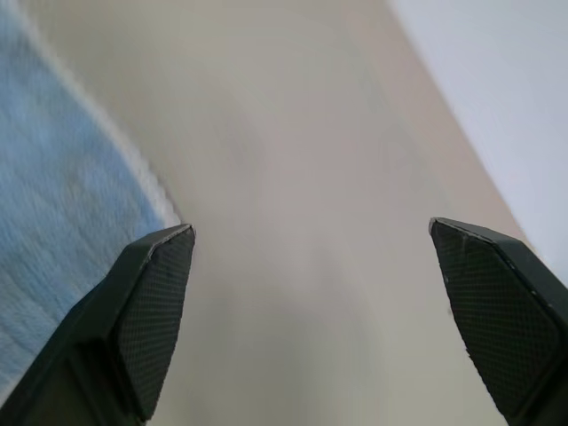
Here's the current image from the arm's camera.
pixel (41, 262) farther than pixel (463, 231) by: 3.9cm
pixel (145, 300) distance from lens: 6.8cm
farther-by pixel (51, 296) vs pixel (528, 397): 5.8cm
